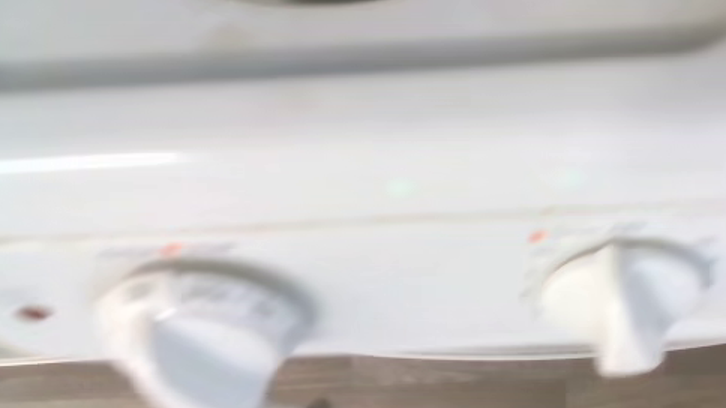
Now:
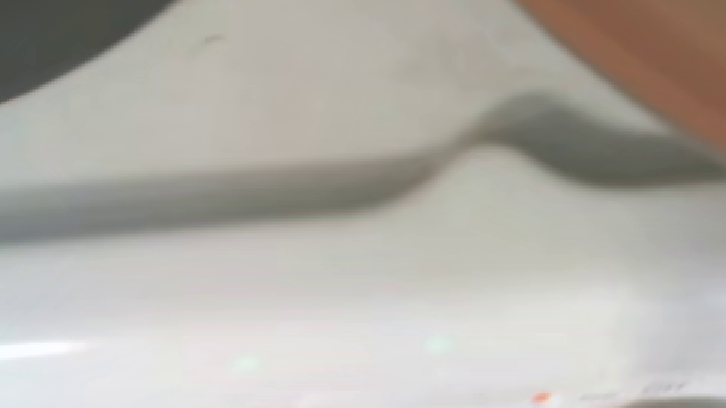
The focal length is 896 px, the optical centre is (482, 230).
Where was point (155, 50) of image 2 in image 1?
out of view
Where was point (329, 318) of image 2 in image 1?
[660, 126]
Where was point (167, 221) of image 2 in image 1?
[549, 60]
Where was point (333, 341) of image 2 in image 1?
[660, 144]
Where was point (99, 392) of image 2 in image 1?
[500, 174]
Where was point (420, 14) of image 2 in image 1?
out of view
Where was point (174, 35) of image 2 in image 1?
out of view
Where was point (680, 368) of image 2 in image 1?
out of view
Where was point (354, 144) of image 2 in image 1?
[671, 15]
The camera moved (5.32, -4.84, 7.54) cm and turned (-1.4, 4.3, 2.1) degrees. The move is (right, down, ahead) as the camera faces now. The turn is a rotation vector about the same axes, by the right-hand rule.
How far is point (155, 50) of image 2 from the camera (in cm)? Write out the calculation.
Same point in image 1: out of view, so can't triangulate
Depth ≈ 16.3 cm
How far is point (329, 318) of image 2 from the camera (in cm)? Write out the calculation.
Same point in image 1: (660, 126)
Lens distortion: small
Without the rotation = (660, 126) rotated by (1.4, -4.3, -2.1) degrees = (587, 100)
Disparity in x = 587 - 329 = 258 px
Pixels from centre = 587 - 482 = 105 px
Depth = (focal length × move right - pixels from centre × move ahead) / disparity = (896 × 5.32 - 105 × 7.54) / 258 = (4766.72 - 791.7) / 258 = 3975.02 / 258 = 15.4 cm
